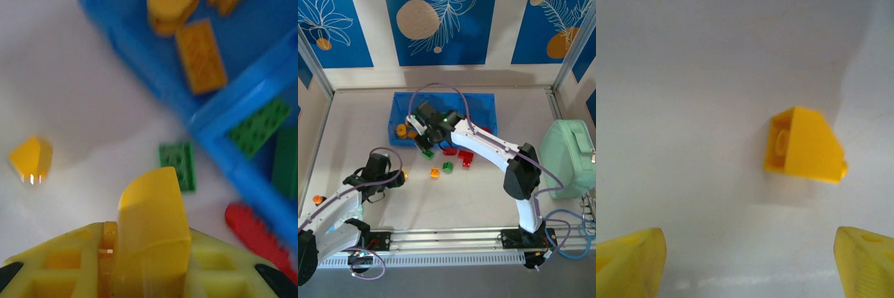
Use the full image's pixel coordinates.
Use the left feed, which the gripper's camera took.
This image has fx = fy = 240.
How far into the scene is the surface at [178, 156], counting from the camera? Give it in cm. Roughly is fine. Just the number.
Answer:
23
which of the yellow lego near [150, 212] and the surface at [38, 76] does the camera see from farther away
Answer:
surface at [38, 76]
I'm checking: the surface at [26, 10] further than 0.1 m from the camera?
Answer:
Yes
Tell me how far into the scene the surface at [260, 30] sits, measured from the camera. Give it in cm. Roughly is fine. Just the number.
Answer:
25
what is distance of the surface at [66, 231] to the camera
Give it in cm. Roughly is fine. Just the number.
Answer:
24
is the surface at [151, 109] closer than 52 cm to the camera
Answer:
Yes
